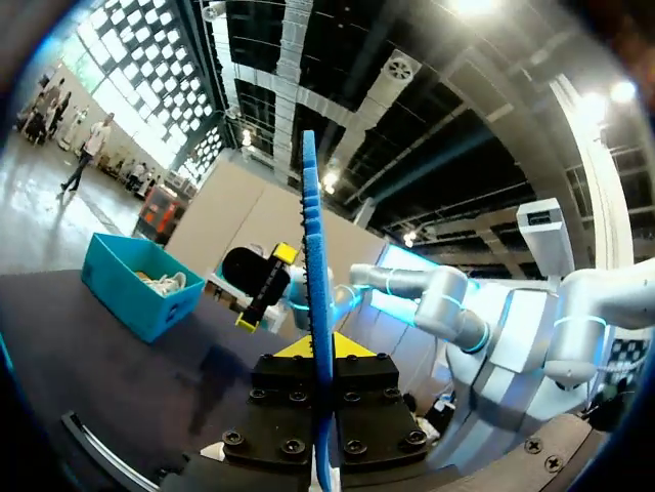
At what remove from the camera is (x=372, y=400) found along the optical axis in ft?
0.21

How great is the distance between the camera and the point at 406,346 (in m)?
2.37

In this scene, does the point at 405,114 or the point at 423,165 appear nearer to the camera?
the point at 405,114

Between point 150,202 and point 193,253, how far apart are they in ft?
6.84

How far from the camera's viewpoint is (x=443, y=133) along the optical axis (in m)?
3.71

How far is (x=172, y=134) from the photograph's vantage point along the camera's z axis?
15.444 ft

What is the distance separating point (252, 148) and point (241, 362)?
826.8 centimetres

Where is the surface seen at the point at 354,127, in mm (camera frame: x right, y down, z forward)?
(703, -2998, 4625)

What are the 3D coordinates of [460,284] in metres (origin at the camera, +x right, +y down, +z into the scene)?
(0.350, 0.086, 0.482)

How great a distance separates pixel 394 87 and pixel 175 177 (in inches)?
179.80

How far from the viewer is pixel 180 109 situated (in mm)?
4437

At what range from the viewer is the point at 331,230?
239.7 centimetres

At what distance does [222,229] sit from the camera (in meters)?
2.38

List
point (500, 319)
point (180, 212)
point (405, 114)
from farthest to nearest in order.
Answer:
point (405, 114), point (180, 212), point (500, 319)

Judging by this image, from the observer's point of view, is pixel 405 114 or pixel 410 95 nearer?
pixel 410 95

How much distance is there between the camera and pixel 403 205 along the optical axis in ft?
21.68

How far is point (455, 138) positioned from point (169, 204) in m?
5.93
